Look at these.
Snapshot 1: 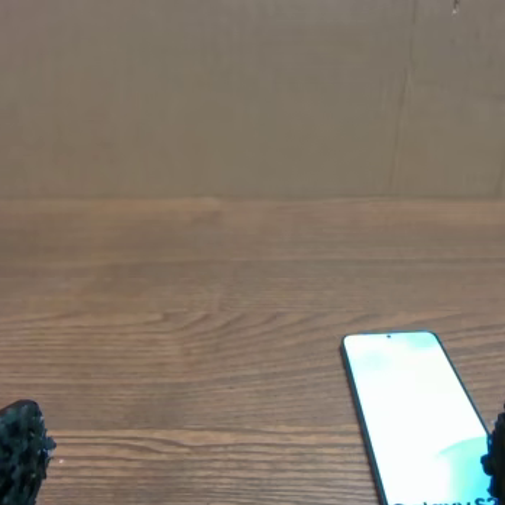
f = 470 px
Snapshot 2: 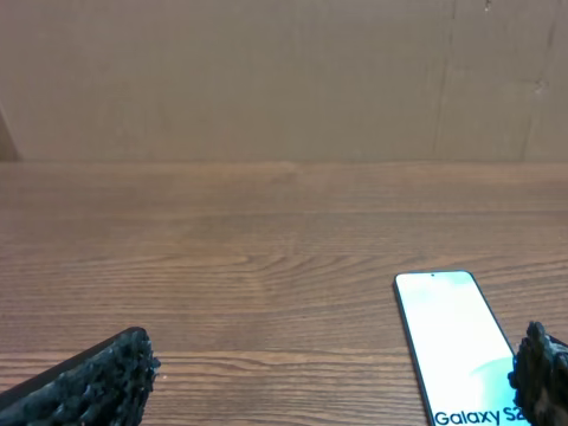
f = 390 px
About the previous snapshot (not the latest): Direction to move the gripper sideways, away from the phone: left.
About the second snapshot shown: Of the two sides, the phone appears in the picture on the right.
